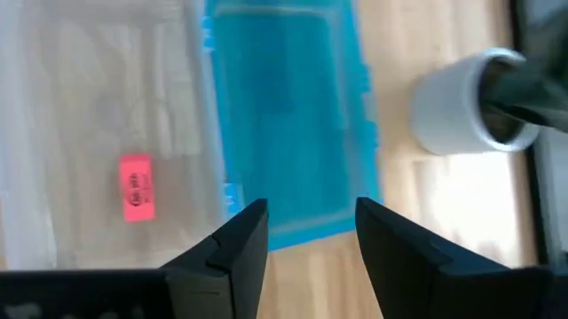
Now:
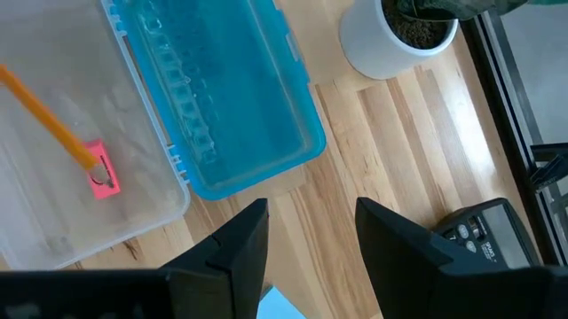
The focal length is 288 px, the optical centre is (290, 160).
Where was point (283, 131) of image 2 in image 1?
[336, 188]
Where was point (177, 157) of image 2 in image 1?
[230, 197]
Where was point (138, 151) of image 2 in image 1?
[184, 177]
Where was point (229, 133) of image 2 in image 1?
[282, 178]
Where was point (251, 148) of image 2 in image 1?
[300, 199]
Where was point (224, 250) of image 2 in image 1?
on the gripper
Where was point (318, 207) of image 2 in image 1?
[351, 276]
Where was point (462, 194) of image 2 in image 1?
hidden
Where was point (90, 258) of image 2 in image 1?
hidden
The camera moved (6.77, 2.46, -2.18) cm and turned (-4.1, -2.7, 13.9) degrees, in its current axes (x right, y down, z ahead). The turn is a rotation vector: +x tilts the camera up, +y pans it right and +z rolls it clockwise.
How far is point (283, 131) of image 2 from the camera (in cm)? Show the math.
In image 1: (336, 188)
Lens distortion: small
With the camera's turn undone = (336, 188) rotated by (4.1, 2.7, -13.9) degrees = (353, 154)
Shift in x = 353 - 283 = 70 px
Pixels from centre = 353 - 290 = 63 px
Depth = (focal length * move right - pixels from centre * move ahead) / shift = (288 * 6.77 - 63 * (-2.18)) / 70 = (1949.76 - (-137.34)) / 70 = 2087.1 / 70 = 29.8 cm
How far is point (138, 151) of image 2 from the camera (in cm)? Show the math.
In image 1: (184, 177)
Lens distortion: small
With the camera's turn undone = (184, 177) rotated by (4.1, 2.7, -13.9) degrees = (204, 179)
Shift in x = 204 - 138 = 66 px
Pixels from centre = 204 - 290 = -86 px
Depth = (focal length * move right - pixels from centre * move ahead) / shift = (288 * 6.77 - (-86) * (-2.18)) / 66 = (1949.76 - 187.48) / 66 = 1762.28 / 66 = 26.7 cm
